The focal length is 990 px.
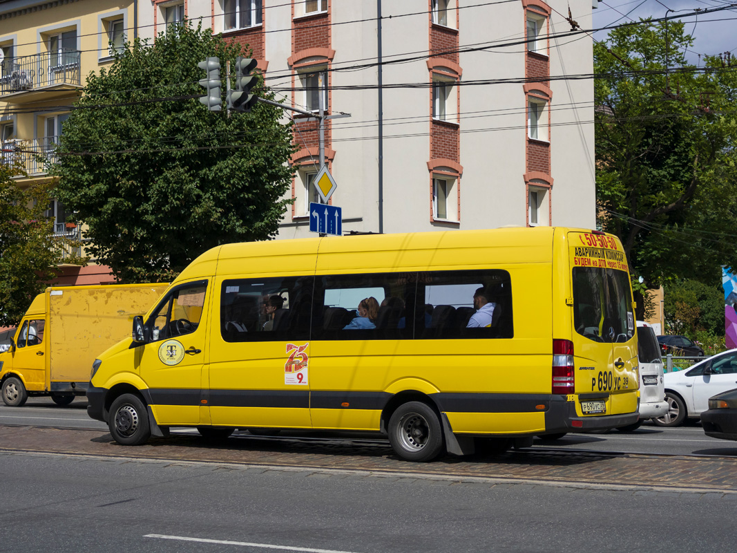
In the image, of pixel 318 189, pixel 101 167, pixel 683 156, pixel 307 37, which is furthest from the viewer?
pixel 683 156

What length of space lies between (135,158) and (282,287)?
12603 mm

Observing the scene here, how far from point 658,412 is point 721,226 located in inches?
1306

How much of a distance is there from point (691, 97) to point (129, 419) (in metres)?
35.3

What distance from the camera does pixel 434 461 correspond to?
37.8 feet

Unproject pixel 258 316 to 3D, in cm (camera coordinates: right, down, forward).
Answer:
(-140, 52, 1257)

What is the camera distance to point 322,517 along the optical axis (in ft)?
26.6

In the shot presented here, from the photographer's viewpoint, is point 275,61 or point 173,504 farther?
point 275,61

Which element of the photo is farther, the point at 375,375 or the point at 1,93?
the point at 1,93

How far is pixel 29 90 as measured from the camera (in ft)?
118

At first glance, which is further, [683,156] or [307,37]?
[683,156]

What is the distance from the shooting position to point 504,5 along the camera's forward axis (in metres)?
32.4

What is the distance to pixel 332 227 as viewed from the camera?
2020cm

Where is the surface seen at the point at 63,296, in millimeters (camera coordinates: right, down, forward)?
(-7166, 463, 23181)

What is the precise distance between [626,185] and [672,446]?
33.1 metres

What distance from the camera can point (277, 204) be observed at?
25.8 metres

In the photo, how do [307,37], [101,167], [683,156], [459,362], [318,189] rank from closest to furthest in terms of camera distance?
[459,362] < [318,189] < [101,167] < [307,37] < [683,156]

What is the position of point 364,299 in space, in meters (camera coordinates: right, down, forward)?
(-0.05, 0.28, 11.92)

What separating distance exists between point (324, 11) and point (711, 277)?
26.9 meters

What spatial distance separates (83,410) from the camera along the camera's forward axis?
2270 cm

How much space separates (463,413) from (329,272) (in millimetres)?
2491

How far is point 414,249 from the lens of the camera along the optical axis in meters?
11.7

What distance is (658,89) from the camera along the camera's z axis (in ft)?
143
